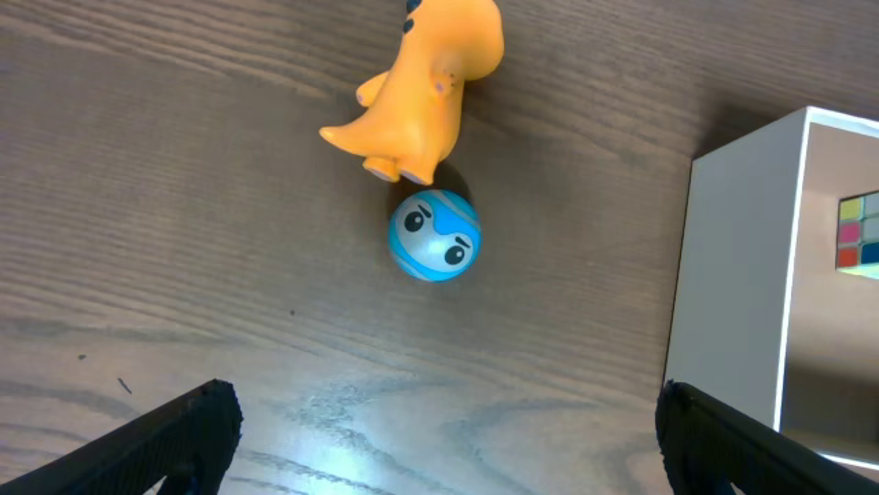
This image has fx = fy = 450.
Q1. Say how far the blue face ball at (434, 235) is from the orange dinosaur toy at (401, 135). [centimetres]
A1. 6.4 cm

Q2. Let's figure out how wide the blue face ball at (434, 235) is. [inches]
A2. Roughly 2.2 in.

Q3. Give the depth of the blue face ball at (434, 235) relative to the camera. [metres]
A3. 0.259 m or so.

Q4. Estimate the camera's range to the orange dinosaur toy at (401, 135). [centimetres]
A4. About 26.8 cm from the camera.

